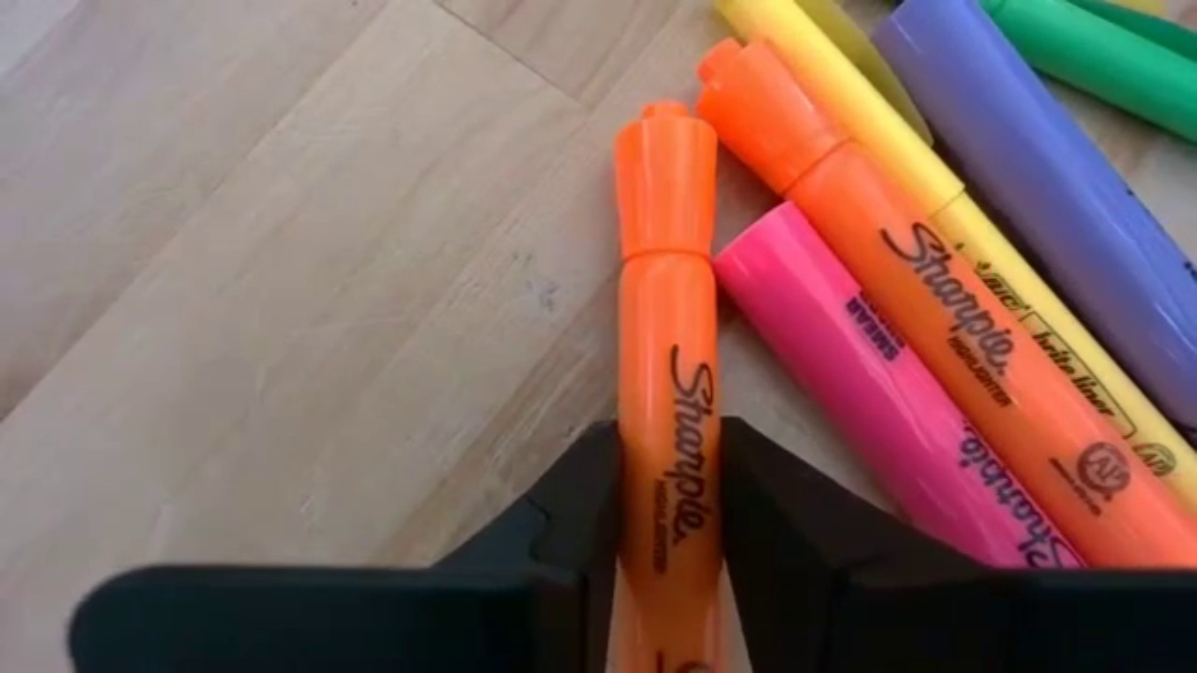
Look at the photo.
Assuming the orange marker at (670, 559) stays put, should the cap at (666, 143) be carried down or up in the picture to reach it?
(A) down (B) up
A
With the yellow marker at (1040, 315) as reference, choose right or left: where is the orange marker at (670, 559) in the image?
(A) right (B) left
B
Horizontally, relative to the pink marker at (846, 356), is the yellow marker at (1040, 315) left or right in the picture?
(A) right (B) left
A
